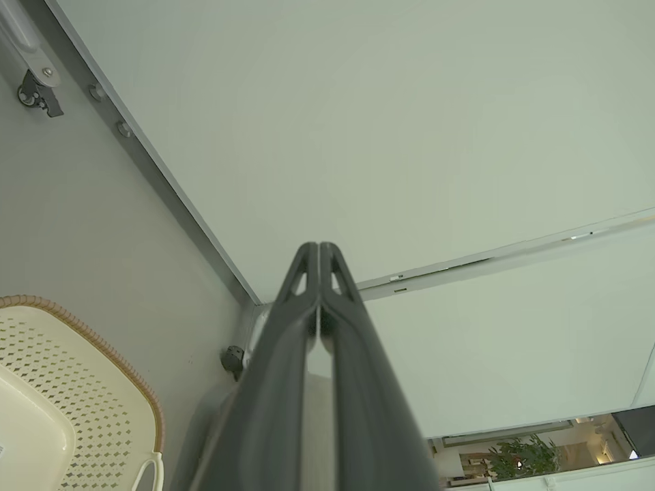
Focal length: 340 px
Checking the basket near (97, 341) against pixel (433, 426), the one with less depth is the basket near (97, 341).
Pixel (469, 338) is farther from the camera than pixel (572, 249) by 8 inches.
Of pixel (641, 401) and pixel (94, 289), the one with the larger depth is pixel (641, 401).
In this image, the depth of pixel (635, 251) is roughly 33 inches.
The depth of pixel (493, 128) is 26 inches.
